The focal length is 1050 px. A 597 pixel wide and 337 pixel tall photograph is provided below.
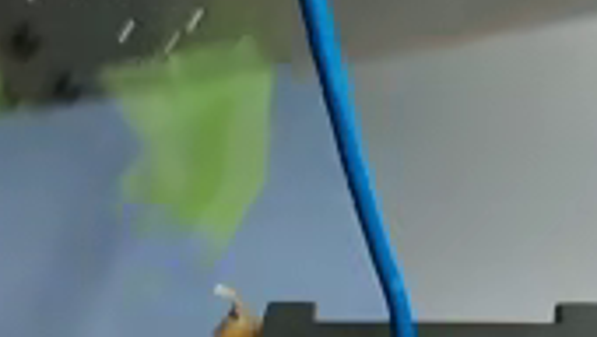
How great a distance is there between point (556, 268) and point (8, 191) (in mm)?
354

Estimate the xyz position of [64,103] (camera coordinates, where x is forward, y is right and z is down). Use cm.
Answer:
(48.0, -10.1, -2.8)

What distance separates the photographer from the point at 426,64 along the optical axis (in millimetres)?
650

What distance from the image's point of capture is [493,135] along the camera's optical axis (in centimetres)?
66.6

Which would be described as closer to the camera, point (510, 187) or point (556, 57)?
point (556, 57)

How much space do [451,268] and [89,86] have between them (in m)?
0.323

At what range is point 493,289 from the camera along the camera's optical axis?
0.716 m

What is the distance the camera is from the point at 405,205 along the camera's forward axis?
0.698m

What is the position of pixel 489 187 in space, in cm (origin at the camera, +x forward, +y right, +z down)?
(68.4, 12.5, 1.2)

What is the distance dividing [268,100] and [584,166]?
0.297m

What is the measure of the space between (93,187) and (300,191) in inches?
4.72

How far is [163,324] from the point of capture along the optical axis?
67.3 centimetres

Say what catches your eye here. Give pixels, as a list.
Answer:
- blue cable (321, 33)

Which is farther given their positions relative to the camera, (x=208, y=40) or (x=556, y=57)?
(x=556, y=57)

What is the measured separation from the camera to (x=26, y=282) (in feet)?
2.168

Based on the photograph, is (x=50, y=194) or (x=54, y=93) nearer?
(x=54, y=93)

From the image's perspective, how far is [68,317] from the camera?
67.1 cm

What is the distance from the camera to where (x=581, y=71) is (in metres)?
0.642
